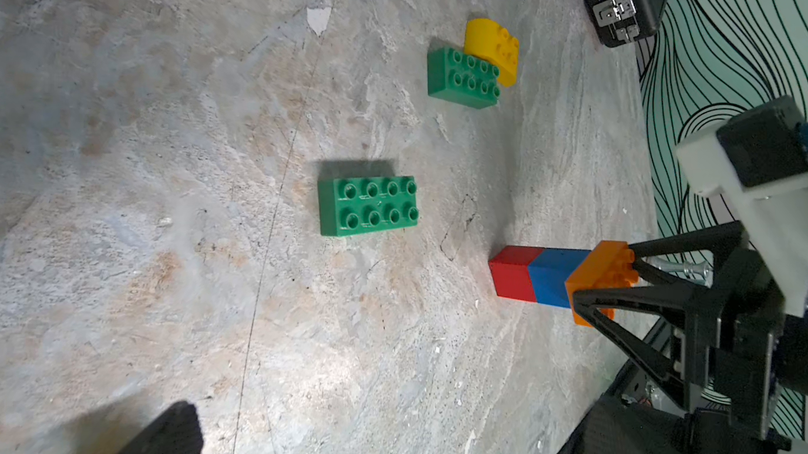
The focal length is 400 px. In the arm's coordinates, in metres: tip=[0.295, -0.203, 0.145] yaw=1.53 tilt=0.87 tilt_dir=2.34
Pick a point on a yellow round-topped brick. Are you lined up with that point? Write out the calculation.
Yellow round-topped brick: pixel (492, 50)
Spot straight below the gripper: (221, 321)
Offset right in the image ≈ 0.205 m
Offset up in the image ≈ 0.187 m
Image right, in the arm's axes = (cos(yaw), sin(yaw)) = (cos(1.53), sin(1.53)) = (0.041, 0.999)
Image up, in the arm's axes = (-sin(yaw), cos(yaw)) = (-0.999, 0.041)
Move = offset right × image right + offset up × image up = 0.205 × (0.041, 0.999) + 0.187 × (-0.999, 0.041) = (-0.178, 0.212) m
Goal = tip + move = (0.295, -0.203) + (-0.178, 0.212) = (0.117, 0.009) m
Length of the move = √((-0.178)² + 0.212²) = 0.277 m
Lined up (within 0.02 m)? 0.277 ≥ 0.02, so no
